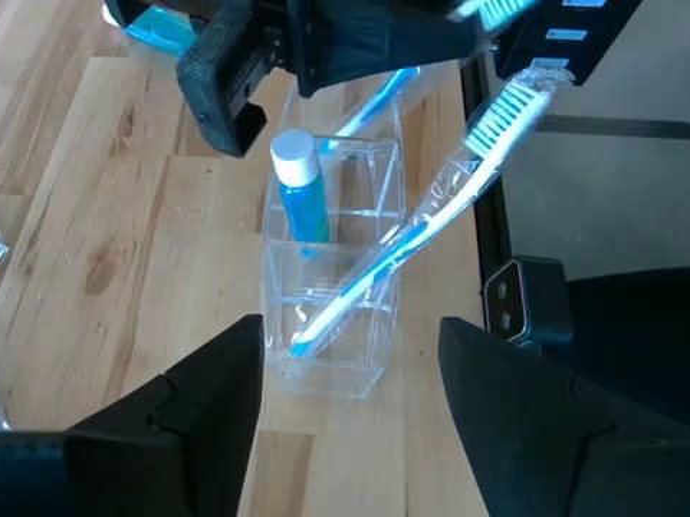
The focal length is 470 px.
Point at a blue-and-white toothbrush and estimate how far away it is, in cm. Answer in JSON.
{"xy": [469, 173], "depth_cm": 19.0}
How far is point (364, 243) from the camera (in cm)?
32.4
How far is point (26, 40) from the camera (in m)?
0.415
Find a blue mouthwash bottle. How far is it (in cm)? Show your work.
Pixel: (293, 148)
Opposite edges: (281, 191), (322, 182)
Size in the image = sqrt((322 - 281)**2 + (191 - 182)**2) = 42 px
Real size ~ 2.2 cm
Distance = focal length * real size / size in the image = 470 * 2.2 / 42 = 24.6 cm
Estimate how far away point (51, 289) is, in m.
0.309
